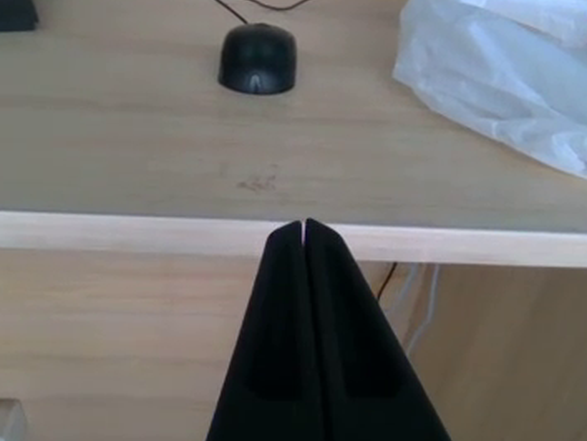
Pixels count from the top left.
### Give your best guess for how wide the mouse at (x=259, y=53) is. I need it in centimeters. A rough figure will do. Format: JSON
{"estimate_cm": 5}

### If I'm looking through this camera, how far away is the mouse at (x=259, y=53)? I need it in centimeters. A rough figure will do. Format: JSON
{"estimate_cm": 34}

